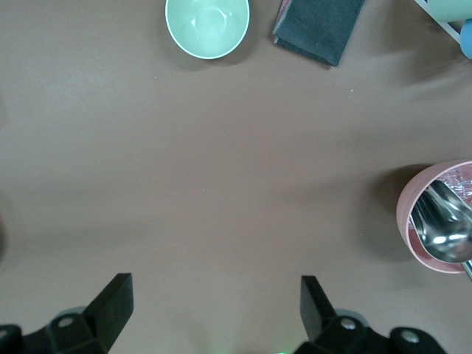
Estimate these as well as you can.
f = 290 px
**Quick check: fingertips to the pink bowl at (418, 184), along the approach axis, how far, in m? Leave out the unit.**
0.307

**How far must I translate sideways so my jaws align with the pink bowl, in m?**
0.313 right

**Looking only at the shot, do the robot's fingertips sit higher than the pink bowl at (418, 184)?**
no

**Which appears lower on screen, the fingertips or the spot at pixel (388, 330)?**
the spot at pixel (388, 330)

